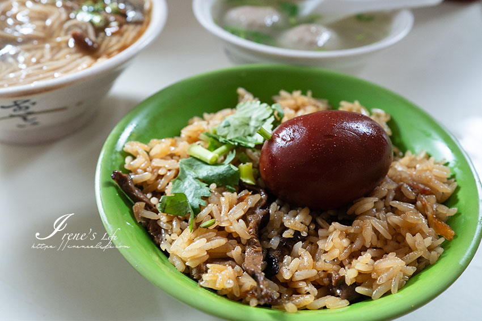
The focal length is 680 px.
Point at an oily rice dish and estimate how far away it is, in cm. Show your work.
Pixel: (282, 230)
Opposite edges: (112, 176), (449, 238)
Span in pixels = √((449 − 112)² + (238 − 176)²) = 343 px
True span ≈ 13.2 cm
Depth = focal length × true span / span in pixels = 680 × 13.2 / 343 = 26.2 cm
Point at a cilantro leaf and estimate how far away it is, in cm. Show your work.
Pixel: (248, 124)
Opposite edges: (210, 136), (282, 108)
Span in pixels = √((282 − 210)² + (136 − 108)²) = 77 px
True span ≈ 3.3 cm
Depth = focal length × true span / span in pixels = 680 × 3.3 / 77 = 29.1 cm
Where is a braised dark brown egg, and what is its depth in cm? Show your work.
Pixel: (325, 159)
Opposite edges: (259, 170), (390, 148)
Span in pixels = √((390 − 259)² + (170 − 148)²) = 133 px
True span ≈ 5.1 cm
Depth = focal length × true span / span in pixels = 680 × 5.1 / 133 = 26.1 cm
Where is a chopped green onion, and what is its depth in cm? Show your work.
Pixel: (202, 154)
Opposite edges: (187, 147), (217, 159)
Span in pixels = √((217 − 187)² + (159 − 147)²) = 32 px
True span ≈ 1.3 cm
Depth = focal length × true span / span in pixels = 680 × 1.3 / 32 = 27.6 cm
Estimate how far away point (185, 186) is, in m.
0.269
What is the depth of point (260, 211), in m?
0.262
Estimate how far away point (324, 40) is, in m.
0.382
